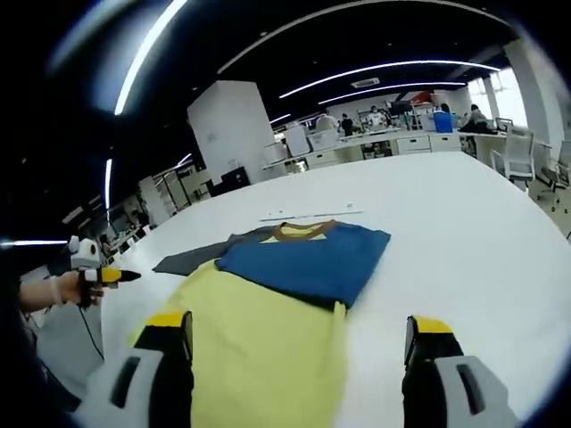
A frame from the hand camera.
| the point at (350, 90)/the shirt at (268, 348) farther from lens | the point at (350, 90) |
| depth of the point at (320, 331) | 0.17 metres |
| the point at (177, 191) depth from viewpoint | 5.22 metres |
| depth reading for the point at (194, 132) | 2.72 metres |
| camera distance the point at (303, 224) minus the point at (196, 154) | -2.61 metres |
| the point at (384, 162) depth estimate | 0.72 metres |
